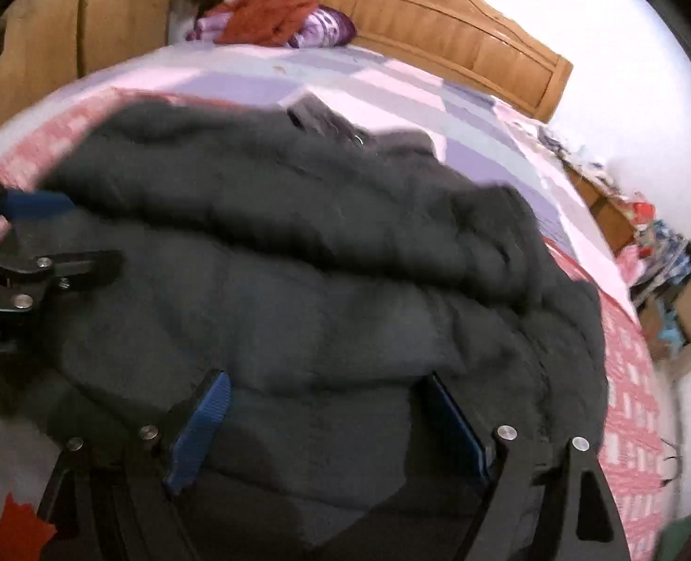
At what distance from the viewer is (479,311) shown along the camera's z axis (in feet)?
0.462

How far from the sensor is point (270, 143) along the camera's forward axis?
0.160 meters

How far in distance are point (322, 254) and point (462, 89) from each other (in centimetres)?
174.8

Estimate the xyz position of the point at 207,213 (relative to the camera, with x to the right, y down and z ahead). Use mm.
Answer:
(-72, -37, 138)

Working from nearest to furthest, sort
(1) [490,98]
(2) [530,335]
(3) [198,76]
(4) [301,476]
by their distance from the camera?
1. (4) [301,476]
2. (2) [530,335]
3. (3) [198,76]
4. (1) [490,98]

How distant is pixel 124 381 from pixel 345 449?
0.096 metres

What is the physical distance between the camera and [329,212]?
0.145 meters

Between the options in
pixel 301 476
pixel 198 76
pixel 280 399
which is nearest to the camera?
pixel 301 476

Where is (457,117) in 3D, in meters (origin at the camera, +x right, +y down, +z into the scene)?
(0.360, -0.522, 0.764)

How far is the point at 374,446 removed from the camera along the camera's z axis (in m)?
0.096

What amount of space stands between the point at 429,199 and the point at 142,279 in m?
0.167

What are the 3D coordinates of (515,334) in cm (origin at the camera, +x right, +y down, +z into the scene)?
(9.5, 2.8, 13.7)

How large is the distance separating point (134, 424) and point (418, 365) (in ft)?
0.392

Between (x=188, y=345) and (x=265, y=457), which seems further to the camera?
(x=188, y=345)

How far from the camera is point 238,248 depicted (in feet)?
0.467

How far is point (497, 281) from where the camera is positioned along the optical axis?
0.462ft

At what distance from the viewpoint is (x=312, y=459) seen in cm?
8.9

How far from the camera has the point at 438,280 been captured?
143mm

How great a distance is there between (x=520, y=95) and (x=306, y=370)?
1955mm

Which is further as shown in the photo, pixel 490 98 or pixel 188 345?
pixel 490 98

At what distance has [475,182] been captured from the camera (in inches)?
17.54

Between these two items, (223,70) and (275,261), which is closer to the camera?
(275,261)

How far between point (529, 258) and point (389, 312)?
96 mm
